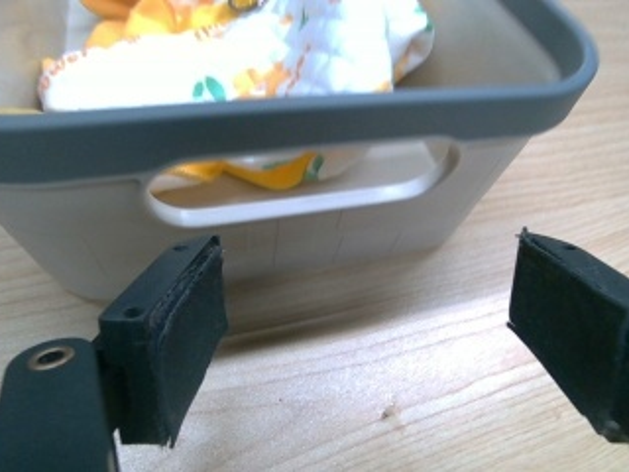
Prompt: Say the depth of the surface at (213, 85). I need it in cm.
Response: 17.2 cm.

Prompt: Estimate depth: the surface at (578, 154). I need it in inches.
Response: Roughly 9.6 in.

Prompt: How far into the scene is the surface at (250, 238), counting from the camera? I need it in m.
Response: Approximately 0.135 m.

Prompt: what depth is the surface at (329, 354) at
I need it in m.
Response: 0.157 m or so.

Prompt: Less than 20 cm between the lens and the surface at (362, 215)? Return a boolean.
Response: true

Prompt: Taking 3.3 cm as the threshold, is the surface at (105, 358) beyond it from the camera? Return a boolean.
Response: true

